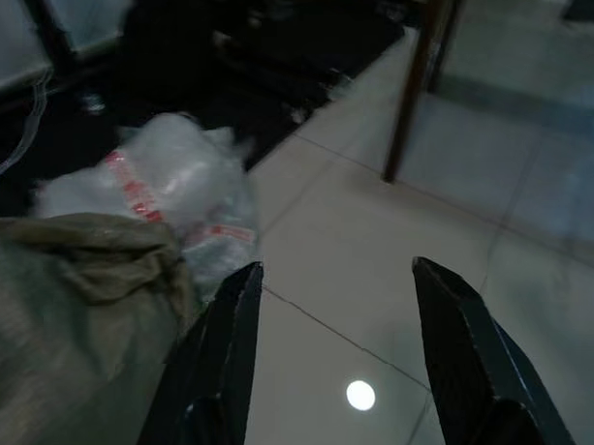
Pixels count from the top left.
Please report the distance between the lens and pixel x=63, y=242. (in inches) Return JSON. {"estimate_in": 23.6}
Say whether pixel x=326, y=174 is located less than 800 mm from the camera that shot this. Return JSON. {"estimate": false}
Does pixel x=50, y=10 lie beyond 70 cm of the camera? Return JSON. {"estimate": true}
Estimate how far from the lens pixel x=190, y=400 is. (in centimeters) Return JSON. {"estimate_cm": 6.6}
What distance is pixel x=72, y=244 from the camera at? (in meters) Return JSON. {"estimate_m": 0.605}
